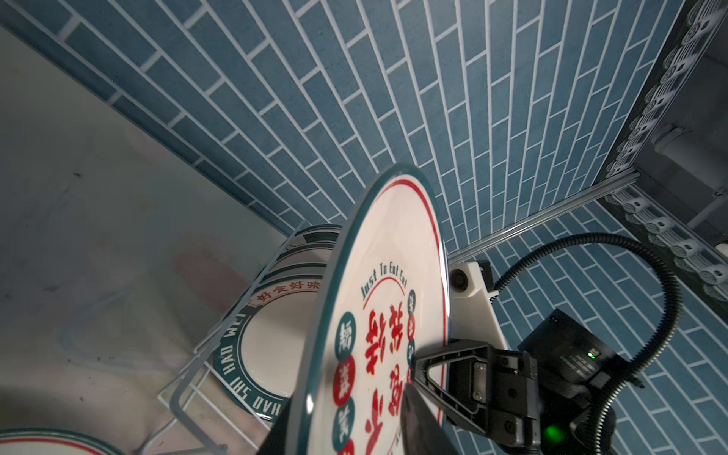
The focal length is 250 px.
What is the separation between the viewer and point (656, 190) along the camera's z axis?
772 millimetres

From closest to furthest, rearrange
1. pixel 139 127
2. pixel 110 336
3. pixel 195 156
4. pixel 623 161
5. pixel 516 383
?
pixel 516 383, pixel 110 336, pixel 139 127, pixel 195 156, pixel 623 161

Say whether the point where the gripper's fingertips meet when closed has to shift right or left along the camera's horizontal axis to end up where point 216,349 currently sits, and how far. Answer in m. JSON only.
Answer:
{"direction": "left", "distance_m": 0.143}

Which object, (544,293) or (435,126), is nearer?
(435,126)

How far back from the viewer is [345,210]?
2.088 ft

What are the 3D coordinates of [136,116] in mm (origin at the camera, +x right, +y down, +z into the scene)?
(-319, -182, 373)

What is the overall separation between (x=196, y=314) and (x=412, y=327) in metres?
0.278

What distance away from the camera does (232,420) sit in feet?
0.982

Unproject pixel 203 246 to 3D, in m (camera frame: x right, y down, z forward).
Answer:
(-0.220, -0.003, 0.373)

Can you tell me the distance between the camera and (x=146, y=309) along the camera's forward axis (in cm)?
26.8

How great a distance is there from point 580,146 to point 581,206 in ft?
0.902

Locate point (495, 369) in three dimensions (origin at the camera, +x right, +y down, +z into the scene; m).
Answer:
(0.108, 0.086, 0.195)

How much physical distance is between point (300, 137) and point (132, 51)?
0.762 feet

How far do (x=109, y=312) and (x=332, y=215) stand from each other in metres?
0.455

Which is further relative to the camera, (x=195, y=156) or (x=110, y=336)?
(x=195, y=156)

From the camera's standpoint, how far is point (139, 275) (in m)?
0.277

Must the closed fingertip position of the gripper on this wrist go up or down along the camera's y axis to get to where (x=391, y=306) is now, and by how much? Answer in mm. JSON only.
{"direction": "up", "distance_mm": 21}

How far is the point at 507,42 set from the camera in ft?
1.378

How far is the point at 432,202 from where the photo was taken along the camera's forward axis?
0.535 ft

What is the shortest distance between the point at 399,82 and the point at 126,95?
1.322 ft

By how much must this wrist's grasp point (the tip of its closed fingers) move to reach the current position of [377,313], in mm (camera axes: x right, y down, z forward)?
(12, -22, 27)

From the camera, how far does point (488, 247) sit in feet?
3.105

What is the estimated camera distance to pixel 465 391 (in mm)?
188

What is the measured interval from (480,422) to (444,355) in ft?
0.154

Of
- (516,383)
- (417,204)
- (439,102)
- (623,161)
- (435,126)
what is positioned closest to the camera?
(417,204)

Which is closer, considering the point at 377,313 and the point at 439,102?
the point at 377,313

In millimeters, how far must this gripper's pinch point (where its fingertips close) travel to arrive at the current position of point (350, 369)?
9
